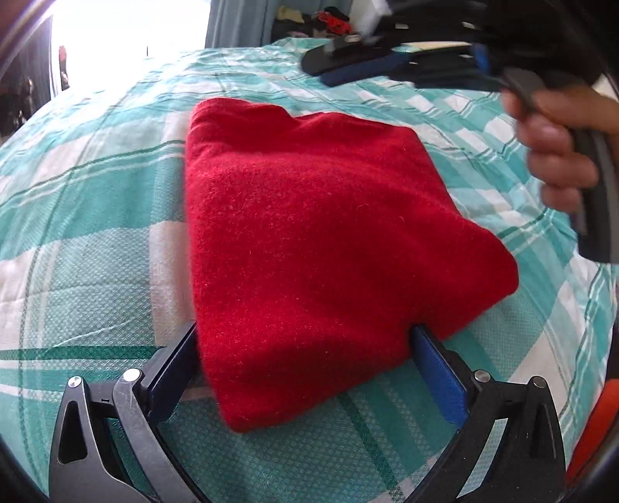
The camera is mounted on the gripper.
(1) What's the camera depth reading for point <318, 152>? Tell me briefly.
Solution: Point <318, 152> sits about 16.6 centimeters away.
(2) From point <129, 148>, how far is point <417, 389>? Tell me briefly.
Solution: ~27.9 centimeters
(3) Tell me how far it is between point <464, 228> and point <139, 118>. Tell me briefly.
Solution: That's roughly 33.6 centimeters.
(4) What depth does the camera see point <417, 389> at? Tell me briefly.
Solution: The depth is 9.1 centimeters.
